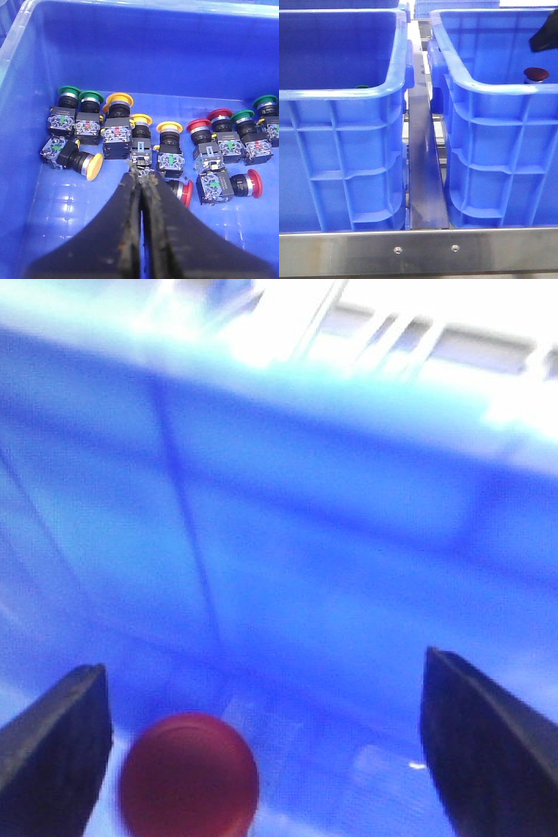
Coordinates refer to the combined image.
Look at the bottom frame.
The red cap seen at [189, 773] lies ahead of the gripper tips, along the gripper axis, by 3 cm.
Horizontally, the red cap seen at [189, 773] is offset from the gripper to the left.
